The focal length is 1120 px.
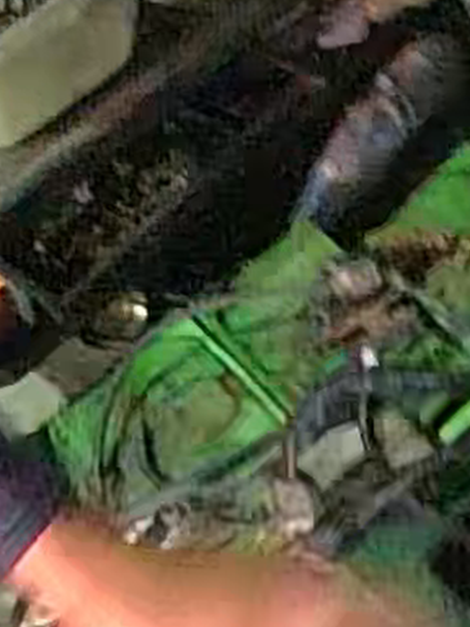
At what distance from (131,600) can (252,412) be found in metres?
0.50

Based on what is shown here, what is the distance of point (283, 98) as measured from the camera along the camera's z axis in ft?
3.55

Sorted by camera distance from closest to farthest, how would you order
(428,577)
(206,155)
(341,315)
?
1. (428,577)
2. (341,315)
3. (206,155)

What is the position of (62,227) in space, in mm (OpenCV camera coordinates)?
(-146, -72, 944)

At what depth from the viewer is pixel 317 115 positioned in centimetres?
109.8

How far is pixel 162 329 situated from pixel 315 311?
0.13m

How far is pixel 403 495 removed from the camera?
0.72 m

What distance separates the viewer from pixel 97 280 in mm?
962

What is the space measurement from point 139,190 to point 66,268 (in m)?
0.10

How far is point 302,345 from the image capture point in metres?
0.94

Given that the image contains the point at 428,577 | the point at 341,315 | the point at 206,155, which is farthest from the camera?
the point at 206,155

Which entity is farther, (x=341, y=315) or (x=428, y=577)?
(x=341, y=315)

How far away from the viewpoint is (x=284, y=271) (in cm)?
95.7

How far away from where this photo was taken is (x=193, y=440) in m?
0.94

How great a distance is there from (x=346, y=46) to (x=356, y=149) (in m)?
0.11

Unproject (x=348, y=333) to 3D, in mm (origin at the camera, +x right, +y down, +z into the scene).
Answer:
(92, 15, 936)

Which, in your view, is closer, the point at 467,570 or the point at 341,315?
the point at 467,570

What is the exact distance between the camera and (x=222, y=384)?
0.95m

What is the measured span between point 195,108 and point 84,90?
0.24 meters

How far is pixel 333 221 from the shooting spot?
104.6 centimetres

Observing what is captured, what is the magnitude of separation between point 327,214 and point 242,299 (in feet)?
0.48

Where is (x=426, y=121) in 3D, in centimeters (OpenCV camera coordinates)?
(18.6, -18.7, 109.5)
